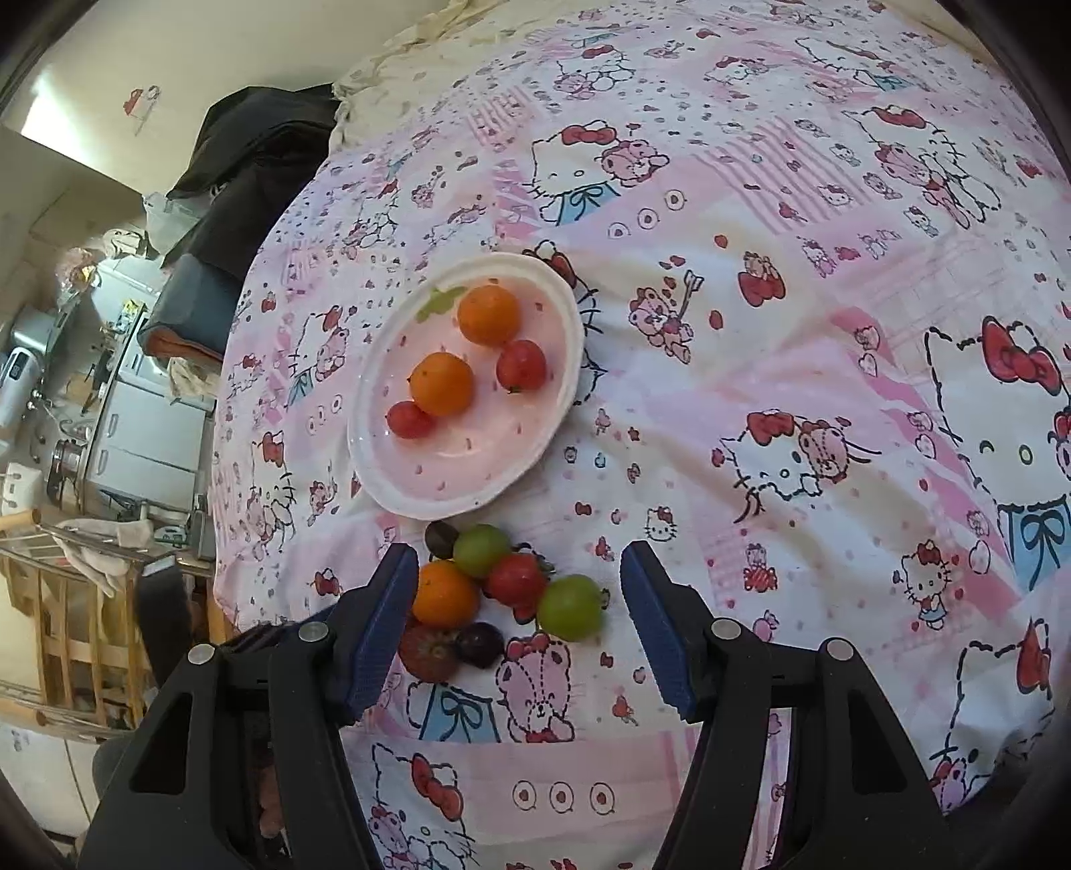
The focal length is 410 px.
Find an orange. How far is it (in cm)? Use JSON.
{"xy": [488, 312], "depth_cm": 26.6}
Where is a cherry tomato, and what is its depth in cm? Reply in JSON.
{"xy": [522, 363], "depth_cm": 24.8}
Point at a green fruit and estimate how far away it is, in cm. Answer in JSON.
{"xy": [570, 608], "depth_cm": 17.8}
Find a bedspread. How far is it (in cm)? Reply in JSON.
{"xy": [804, 221], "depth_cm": 16.2}
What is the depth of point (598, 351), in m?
0.241
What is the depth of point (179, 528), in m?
1.773
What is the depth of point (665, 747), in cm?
13.5
